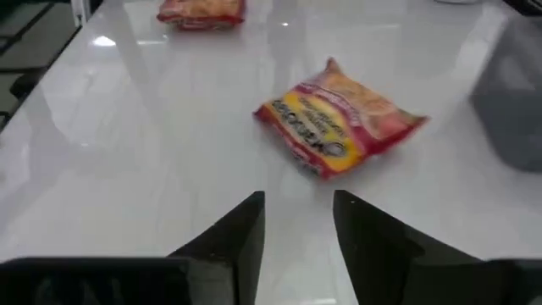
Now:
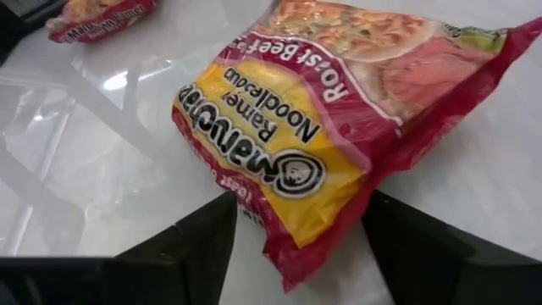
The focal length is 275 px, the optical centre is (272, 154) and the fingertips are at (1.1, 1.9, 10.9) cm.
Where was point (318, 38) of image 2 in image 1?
[348, 97]
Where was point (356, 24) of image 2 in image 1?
[365, 96]
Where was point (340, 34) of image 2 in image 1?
[358, 99]
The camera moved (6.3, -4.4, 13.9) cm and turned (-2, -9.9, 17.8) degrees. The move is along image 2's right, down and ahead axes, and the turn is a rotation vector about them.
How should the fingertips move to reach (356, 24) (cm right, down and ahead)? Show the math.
In image 1: (365, 96)
Lens distortion: too large to triangulate
Depth by eye ≈ 12.1 cm
Right of the camera = (x − centre x) × depth / focal length = (356 − 272) × 12.1 / 275 = 3.7 cm
Down from the camera = (y − centre y) × depth / focal length = (24 − 154) × 12.1 / 275 = -5.7 cm
From the fingertips = (right, down, depth) − fingertips = (3.7, -5.7, 12.1) − (1.1, 1.9, 10.9) = (2.6, -7.6, 1.2) cm
Is that point where the fingertips would close? no
